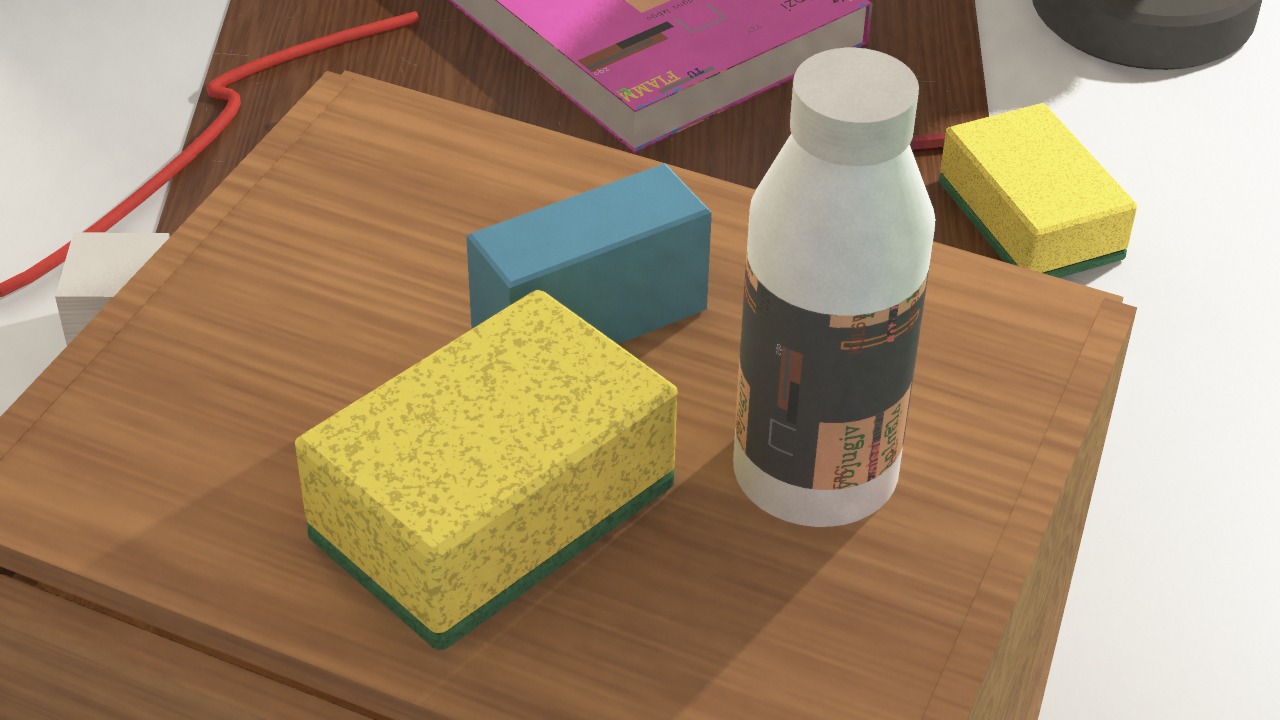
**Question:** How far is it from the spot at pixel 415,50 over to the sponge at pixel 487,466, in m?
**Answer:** 0.645 meters

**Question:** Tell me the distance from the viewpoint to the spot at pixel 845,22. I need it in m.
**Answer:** 1.140 meters

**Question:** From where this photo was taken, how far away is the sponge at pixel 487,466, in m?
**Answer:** 0.540 meters

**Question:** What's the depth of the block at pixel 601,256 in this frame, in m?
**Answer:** 0.601 meters

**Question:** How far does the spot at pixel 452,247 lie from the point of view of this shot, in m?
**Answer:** 0.661 meters

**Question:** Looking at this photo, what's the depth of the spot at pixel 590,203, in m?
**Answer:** 0.615 meters

